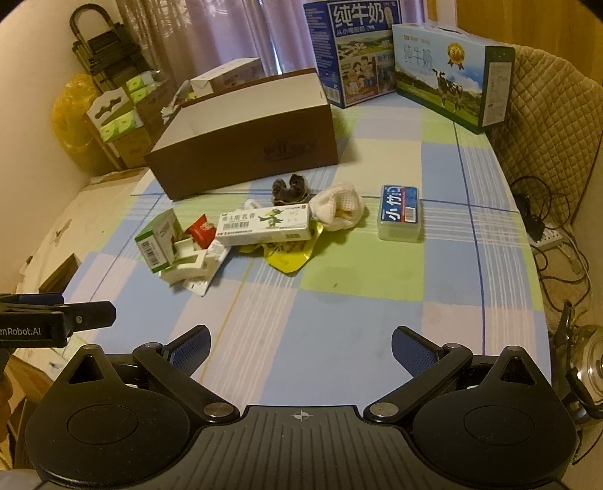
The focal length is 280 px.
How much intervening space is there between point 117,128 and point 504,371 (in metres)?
1.51

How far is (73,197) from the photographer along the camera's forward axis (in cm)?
135.1

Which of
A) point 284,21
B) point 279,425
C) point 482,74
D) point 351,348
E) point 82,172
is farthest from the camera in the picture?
point 82,172

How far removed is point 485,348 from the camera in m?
0.24

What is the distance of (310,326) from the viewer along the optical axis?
0.30 meters

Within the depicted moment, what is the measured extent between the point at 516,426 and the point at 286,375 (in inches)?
10.02

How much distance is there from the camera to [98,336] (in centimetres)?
34.6

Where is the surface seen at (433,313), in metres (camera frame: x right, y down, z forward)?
(0.145, 0.058, 0.281)

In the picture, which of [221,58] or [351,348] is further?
[221,58]

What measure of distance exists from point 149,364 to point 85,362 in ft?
0.07

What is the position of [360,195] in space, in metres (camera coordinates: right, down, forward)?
(0.091, -0.101, 0.421)

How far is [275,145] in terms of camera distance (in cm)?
43.7

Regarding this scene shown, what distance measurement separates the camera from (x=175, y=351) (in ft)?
0.31

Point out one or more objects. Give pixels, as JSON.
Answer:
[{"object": "clear toothpick box", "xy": [400, 215]}]

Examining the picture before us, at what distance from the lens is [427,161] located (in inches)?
17.20

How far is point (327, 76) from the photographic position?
572 mm

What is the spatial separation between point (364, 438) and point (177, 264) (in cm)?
35.5

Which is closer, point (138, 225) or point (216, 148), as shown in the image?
point (216, 148)
